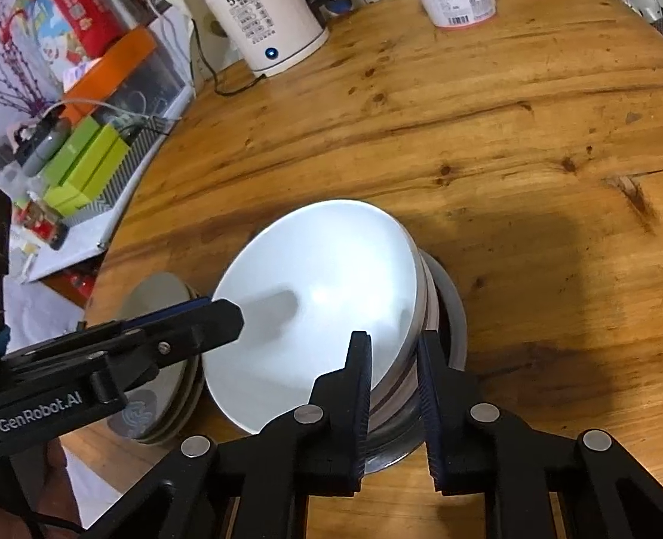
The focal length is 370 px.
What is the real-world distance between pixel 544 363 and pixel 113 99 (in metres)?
0.868

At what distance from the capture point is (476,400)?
3.28 inches

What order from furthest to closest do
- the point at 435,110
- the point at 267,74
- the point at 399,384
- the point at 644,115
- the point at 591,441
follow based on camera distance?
1. the point at 267,74
2. the point at 435,110
3. the point at 644,115
4. the point at 399,384
5. the point at 591,441

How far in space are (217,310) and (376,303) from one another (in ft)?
0.233

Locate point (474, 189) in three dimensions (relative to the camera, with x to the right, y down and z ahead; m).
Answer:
(0.096, -0.054, 0.231)

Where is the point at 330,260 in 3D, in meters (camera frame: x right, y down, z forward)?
(-0.001, -0.004, 0.182)

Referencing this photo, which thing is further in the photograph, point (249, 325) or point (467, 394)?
point (249, 325)

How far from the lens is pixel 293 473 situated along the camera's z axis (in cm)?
6.5

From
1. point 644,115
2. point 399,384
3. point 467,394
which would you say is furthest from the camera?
point 644,115

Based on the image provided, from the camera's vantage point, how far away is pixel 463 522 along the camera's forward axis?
140mm

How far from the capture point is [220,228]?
358mm

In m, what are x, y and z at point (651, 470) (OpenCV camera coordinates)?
(0.142, 0.099, 0.102)

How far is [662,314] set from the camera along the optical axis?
0.131 meters

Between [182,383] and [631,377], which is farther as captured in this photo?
[182,383]

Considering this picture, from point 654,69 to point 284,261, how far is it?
0.348 metres

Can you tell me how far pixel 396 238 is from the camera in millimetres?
149

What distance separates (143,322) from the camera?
0.165m

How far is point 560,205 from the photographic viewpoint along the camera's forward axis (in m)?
0.192

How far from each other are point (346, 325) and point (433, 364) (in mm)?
80

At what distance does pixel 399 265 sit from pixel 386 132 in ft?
0.646

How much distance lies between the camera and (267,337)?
18.2 centimetres

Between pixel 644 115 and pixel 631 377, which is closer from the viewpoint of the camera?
pixel 631 377

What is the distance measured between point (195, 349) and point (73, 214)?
30.22 inches
